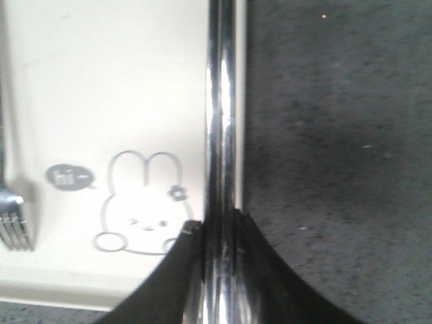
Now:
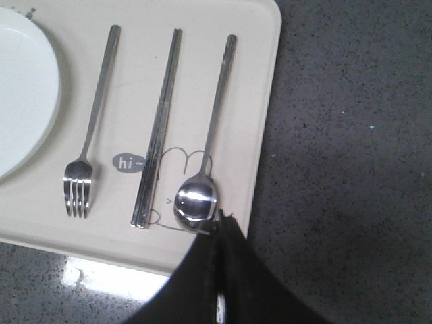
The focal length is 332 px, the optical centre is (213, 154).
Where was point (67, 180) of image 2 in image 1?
out of view
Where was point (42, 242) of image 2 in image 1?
out of view
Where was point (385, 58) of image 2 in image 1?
out of view
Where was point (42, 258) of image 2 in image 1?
out of view
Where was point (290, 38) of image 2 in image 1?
out of view
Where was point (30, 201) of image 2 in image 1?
out of view
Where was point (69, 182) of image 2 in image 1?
out of view
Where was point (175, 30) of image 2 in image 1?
out of view
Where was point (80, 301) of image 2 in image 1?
out of view
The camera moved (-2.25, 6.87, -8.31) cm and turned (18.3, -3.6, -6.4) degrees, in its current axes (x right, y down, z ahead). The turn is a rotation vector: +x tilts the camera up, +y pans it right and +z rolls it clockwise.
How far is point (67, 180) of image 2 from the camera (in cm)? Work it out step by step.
Same point in image 1: out of view, so can't triangulate
Depth ≈ 28.2 cm
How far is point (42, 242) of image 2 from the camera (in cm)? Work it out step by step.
Same point in image 1: out of view, so can't triangulate
Depth ≈ 28.7 cm
